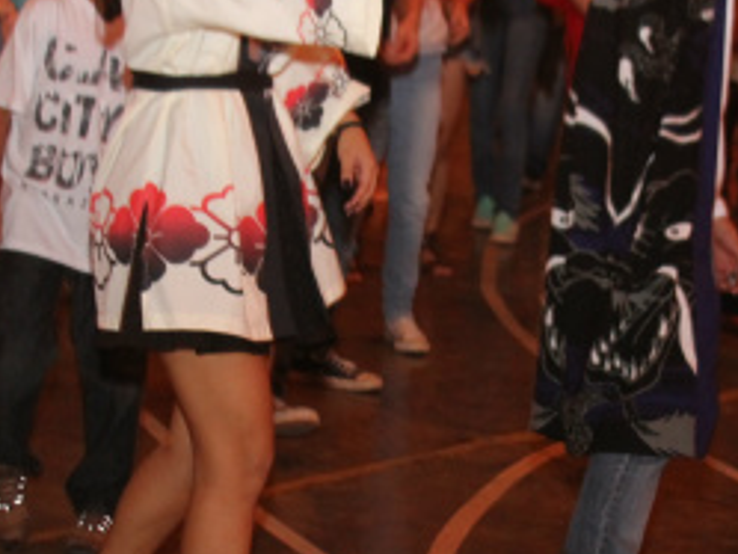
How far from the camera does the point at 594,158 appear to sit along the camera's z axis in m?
3.89

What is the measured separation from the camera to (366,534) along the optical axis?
5146mm

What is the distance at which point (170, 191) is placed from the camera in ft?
11.8

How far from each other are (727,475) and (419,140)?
1701 mm

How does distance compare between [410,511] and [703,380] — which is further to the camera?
[410,511]

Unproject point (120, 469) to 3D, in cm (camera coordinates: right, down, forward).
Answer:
(-60, 46, 489)

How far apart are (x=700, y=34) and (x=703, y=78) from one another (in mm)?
88

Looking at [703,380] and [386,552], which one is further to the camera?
[386,552]

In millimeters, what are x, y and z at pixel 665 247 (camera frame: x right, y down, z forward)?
(578, -57, 3868)

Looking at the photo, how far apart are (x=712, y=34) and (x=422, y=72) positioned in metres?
3.00

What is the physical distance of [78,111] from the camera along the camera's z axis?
16.0 ft

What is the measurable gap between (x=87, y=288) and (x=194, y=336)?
3.94 ft

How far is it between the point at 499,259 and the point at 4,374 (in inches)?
168

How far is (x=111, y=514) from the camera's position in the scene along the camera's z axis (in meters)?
4.91

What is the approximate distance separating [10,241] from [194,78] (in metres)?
1.42

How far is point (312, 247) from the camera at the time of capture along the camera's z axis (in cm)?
380

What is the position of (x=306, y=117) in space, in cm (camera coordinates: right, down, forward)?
(-12, -31, 387)

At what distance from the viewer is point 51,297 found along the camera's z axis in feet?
16.3

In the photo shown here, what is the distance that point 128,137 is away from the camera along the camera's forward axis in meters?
3.70

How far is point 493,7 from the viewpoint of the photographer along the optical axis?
9942 mm
